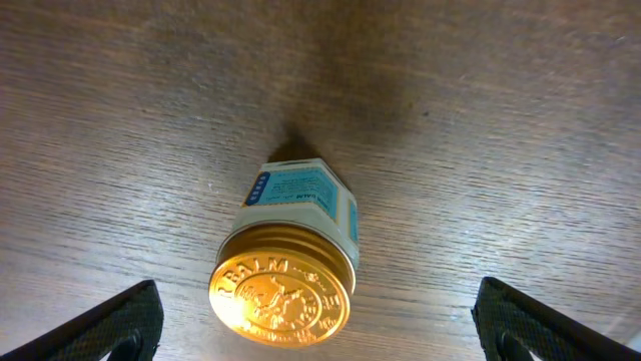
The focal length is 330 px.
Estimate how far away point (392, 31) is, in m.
0.10
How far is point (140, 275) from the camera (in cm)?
16.3
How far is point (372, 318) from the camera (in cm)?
16.4
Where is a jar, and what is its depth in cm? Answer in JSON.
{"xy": [283, 277], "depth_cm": 8.2}
